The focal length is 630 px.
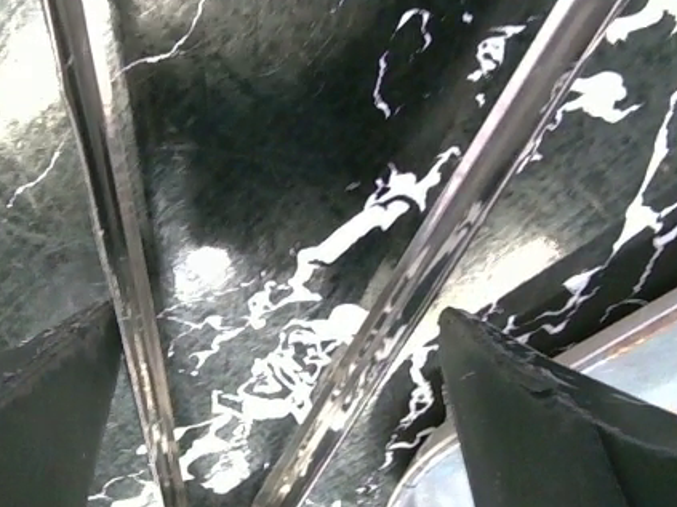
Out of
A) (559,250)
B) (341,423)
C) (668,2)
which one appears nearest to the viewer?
(668,2)

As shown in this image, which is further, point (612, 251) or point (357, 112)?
point (612, 251)

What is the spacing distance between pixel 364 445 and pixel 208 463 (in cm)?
4.6

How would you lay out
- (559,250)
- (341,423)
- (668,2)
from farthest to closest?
(341,423)
(559,250)
(668,2)

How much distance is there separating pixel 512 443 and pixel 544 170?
6.7cm

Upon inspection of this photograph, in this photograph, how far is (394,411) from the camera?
0.177 metres

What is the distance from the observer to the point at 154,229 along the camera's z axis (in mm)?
146

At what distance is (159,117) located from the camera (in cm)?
13.4

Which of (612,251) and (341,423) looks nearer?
(612,251)

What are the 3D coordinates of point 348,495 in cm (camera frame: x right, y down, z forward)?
(0.3, 7.3, 19.1)

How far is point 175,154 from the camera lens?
0.452 ft

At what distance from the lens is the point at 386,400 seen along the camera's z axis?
0.175 meters

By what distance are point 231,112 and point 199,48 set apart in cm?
1.5

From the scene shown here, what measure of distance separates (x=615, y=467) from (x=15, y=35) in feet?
0.429

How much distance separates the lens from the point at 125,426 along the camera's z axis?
0.568ft

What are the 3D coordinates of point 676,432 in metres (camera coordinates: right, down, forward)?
(0.042, 0.022, 0.080)

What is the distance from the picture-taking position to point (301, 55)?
0.130 m

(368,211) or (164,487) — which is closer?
(368,211)

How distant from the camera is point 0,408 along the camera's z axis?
0.083 m

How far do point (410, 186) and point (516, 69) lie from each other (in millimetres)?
34

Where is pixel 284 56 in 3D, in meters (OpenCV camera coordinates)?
(-0.012, -0.041, 0.130)

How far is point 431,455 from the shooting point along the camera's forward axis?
0.519 feet
